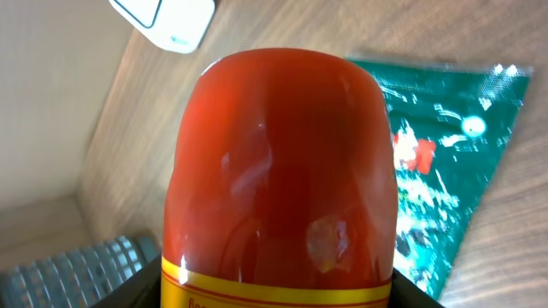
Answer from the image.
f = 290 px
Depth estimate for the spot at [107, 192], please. around 29.7 in
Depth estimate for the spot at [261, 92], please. around 2.6 in
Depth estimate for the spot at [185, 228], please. around 2.6 in
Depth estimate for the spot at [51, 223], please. around 34.6 in
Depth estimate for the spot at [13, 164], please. around 26.7 in
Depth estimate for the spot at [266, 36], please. around 13.6 in
